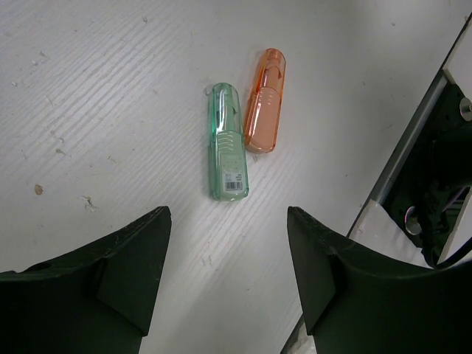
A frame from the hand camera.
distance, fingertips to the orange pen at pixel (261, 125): 0.092 meters.
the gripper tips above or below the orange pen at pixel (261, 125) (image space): Below.
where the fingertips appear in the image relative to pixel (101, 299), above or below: Above.
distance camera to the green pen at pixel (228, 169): 0.202 meters.
